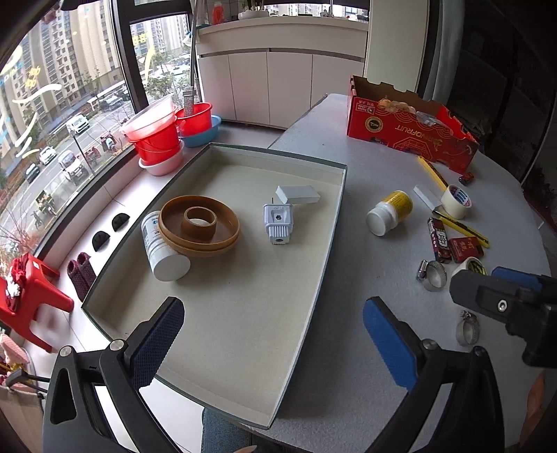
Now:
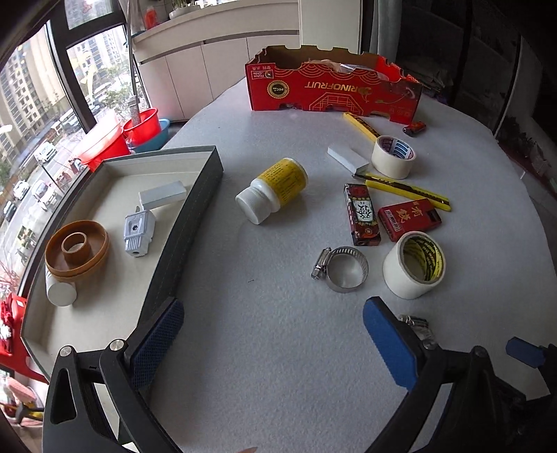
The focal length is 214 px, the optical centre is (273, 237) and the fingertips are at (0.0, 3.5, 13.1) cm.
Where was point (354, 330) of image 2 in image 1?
[437, 317]
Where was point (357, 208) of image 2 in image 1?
[438, 236]
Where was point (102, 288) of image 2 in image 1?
[230, 269]
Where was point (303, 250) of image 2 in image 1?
[408, 259]
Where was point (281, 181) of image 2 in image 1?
[401, 208]
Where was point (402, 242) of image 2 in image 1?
[466, 263]
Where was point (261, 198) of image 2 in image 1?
[389, 217]
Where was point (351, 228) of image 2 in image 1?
[434, 249]
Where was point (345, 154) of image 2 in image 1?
[427, 194]
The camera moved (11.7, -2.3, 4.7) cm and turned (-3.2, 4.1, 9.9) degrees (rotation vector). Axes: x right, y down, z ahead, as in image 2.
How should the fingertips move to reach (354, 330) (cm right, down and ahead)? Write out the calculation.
Same point in image 1: (437, 317)
Lens distortion: too large to triangulate
Estimated depth ≈ 13.9 cm
Right of the camera ≈ 6.0 cm
Down from the camera ≈ 6.8 cm
Offset = (right, down, depth) − fingertips = (6.0, 6.8, 13.9) − (0.0, 3.5, 13.1) = (6.0, 3.3, 0.8) cm
Would the fingertips close on that exact spot? no
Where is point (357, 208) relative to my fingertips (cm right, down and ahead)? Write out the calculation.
Same point in image 1: (438, 236)
Lens distortion: too large to triangulate
Estimated depth ≈ 18.3 cm
Right of the camera ≈ 7.6 cm
Down from the camera ≈ -2.7 cm
Offset = (right, down, depth) − fingertips = (7.6, -2.7, 18.3) − (0.0, 3.5, 13.1) = (7.6, -6.2, 5.2) cm
Would the fingertips close on that exact spot? no
